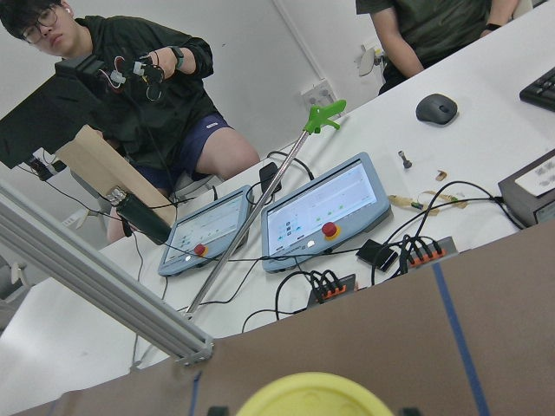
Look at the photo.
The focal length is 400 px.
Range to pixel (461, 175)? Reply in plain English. 0.753 metres.
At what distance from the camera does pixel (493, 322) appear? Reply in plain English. Close to 0.443 metres.
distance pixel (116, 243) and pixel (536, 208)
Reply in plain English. 1.342 metres or so.
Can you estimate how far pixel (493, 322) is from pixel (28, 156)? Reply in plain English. 1.251 metres or so.
